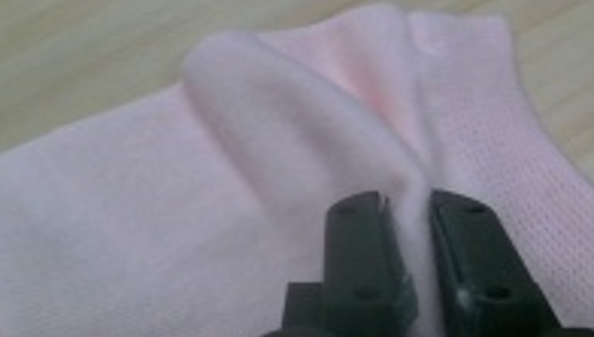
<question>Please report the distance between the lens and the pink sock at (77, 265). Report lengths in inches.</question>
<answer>3.7</answer>
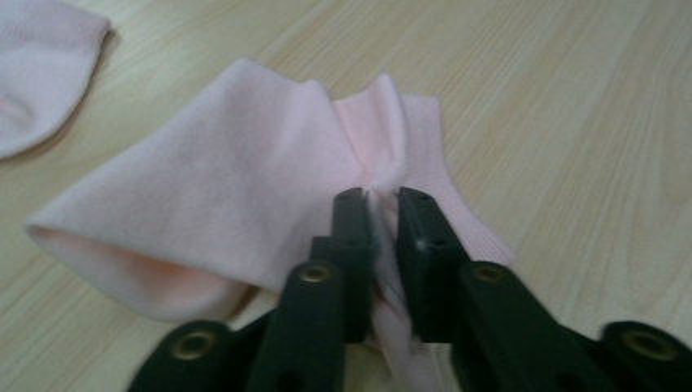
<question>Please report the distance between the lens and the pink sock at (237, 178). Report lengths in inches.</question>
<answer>3.9</answer>
